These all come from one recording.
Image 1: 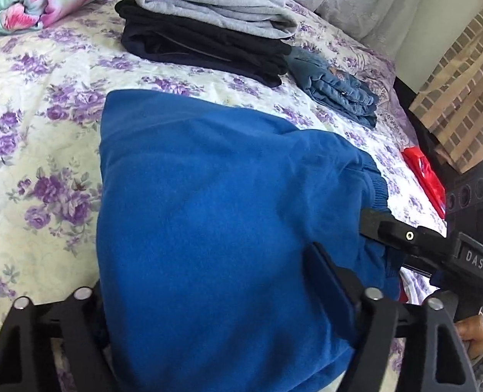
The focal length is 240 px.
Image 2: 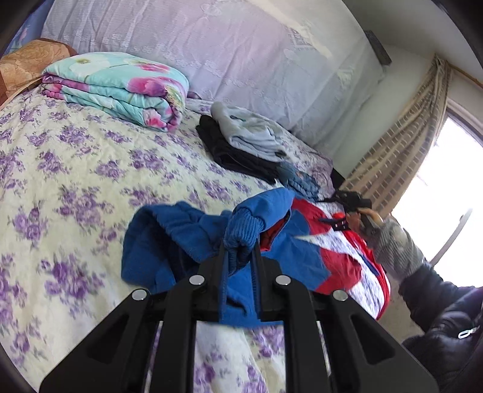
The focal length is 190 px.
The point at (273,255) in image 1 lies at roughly 104 millimeters from the camera.
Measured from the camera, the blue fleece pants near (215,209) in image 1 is 101 millimeters away.
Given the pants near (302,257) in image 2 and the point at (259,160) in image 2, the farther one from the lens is the point at (259,160) in image 2.
